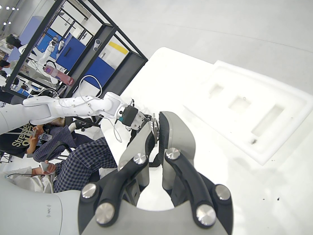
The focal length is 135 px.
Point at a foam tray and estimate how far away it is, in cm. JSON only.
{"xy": [255, 110], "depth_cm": 36.0}
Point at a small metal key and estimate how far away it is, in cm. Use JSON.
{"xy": [155, 128], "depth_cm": 11.8}
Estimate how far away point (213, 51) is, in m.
1.320
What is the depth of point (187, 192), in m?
0.068
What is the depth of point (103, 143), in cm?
90.5
